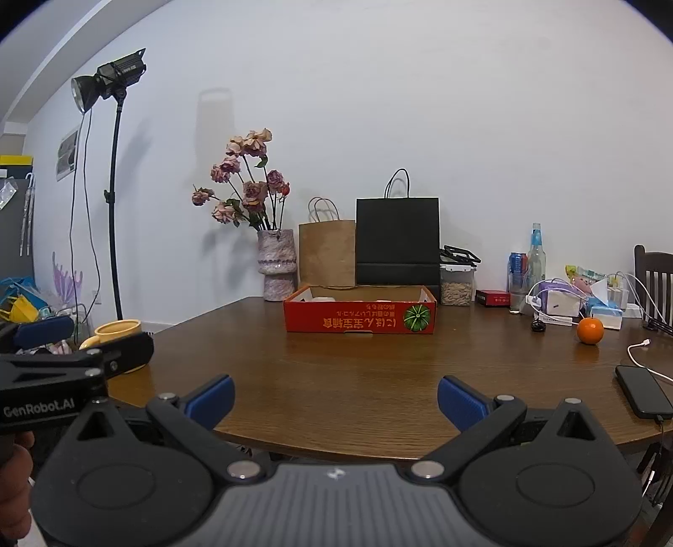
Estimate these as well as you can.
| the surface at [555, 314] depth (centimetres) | 64.9 |
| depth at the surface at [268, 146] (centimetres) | 104.2 |
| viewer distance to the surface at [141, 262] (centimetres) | 131.1 |
